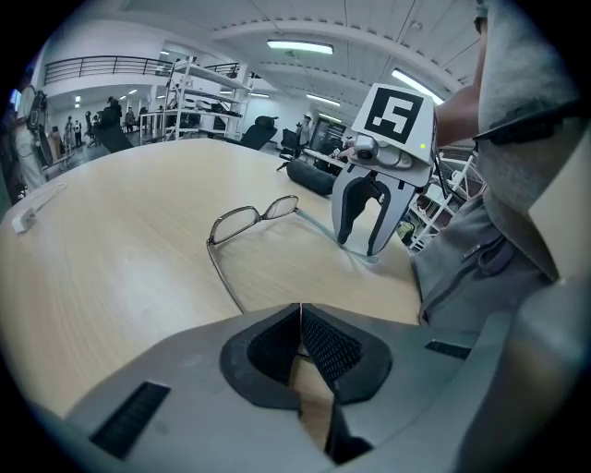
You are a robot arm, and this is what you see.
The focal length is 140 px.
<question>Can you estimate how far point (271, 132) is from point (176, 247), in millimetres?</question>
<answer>1635 mm.</answer>
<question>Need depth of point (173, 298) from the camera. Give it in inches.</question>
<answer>3.3 in.</answer>
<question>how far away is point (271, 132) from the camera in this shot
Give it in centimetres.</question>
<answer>129.6 cm.</answer>
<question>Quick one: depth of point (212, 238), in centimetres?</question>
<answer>13.2 cm.</answer>
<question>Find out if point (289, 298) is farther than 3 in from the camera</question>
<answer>Yes.</answer>
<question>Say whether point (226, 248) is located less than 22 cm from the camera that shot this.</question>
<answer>Yes.</answer>
